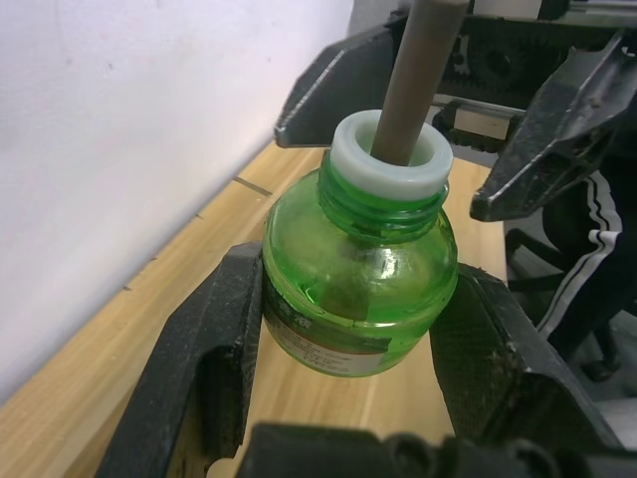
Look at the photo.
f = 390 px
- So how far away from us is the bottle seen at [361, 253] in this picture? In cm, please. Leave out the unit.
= 7.2
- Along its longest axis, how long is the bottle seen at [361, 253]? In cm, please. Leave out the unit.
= 5.5
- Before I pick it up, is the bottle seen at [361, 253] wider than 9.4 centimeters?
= No
